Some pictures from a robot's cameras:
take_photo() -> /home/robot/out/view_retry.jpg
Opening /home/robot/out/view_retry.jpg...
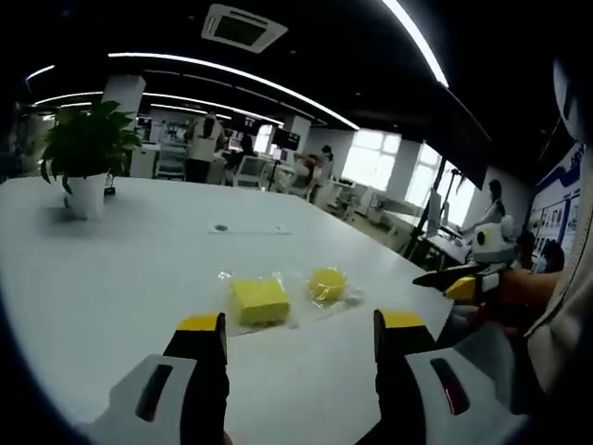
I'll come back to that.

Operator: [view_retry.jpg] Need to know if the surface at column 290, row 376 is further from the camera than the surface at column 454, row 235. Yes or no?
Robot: No.
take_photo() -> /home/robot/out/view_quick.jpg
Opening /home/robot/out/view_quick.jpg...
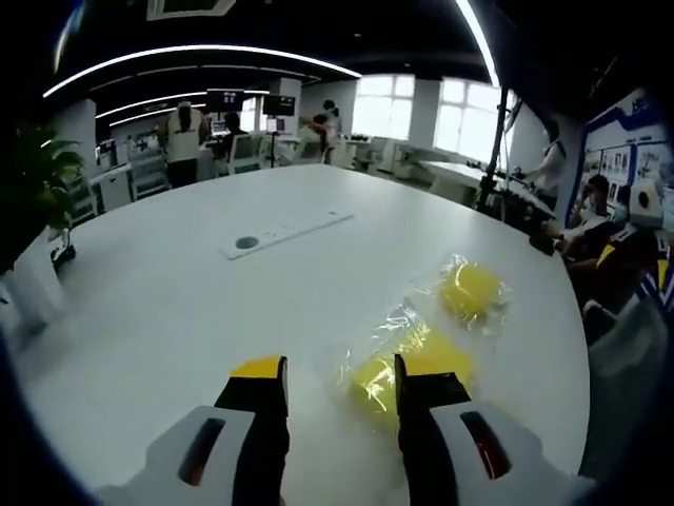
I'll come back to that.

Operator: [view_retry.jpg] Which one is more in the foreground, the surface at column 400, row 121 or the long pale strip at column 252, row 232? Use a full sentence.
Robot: From the camera's viewpoint, the closer of the surface at column 400, row 121 and the long pale strip at column 252, row 232 is the long pale strip at column 252, row 232.
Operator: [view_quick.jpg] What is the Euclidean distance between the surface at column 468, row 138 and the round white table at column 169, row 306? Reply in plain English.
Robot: Straight-line distance, the surface at column 468, row 138 to the round white table at column 169, row 306: 5.034 m.
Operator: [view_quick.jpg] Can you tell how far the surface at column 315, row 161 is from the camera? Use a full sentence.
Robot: Along the camera's viewing axis, the surface at column 315, row 161 is 2.902 m out.
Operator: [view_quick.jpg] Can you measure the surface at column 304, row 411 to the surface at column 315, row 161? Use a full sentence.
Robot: As the crow flies, the surface at column 304, row 411 to the surface at column 315, row 161 is 3.105 m.
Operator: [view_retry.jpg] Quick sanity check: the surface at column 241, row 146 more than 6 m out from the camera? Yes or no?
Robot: No.
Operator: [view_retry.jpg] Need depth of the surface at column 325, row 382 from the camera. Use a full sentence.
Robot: The estimated depth of the surface at column 325, row 382 from the camera is 0.201 m.
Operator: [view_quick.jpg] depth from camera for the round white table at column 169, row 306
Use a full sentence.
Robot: The distance from the camera to the round white table at column 169, row 306 is 0.212 m.
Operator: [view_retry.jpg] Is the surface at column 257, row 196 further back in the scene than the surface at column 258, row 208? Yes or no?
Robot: Yes.
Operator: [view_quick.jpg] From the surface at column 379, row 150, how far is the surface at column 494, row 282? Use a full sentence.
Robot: From the surface at column 379, row 150 to the surface at column 494, row 282 it is 4.784 m.
